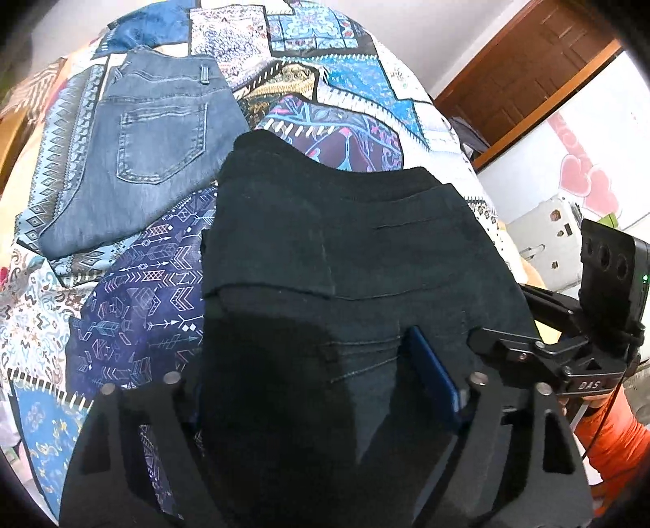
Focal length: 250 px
The surface at (466, 310) lies at a distance from the surface at (518, 329) of about 5.0cm.
The surface at (399, 157) sits 27.6cm from the camera.
The camera depth at the surface at (256, 419) is 6.7cm.
The real-world distance between the surface at (256, 419) and the surface at (378, 77) is approximately 55.8cm.
Relative to the surface at (473, 307), the surface at (378, 77) is further back by 26.4cm.
The camera's distance to the surface at (460, 95) comes out to 157.0cm.
